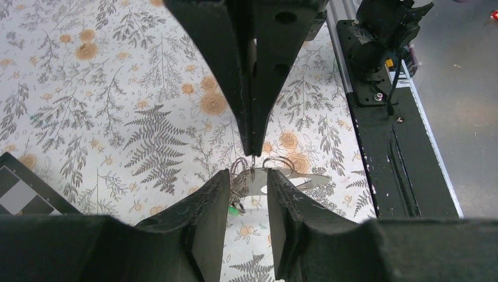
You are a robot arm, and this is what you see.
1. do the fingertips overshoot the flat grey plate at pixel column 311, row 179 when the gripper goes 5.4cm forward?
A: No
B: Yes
A
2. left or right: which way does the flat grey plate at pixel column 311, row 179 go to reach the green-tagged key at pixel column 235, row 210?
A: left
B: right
A
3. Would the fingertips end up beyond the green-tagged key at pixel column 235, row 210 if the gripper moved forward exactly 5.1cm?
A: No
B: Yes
A
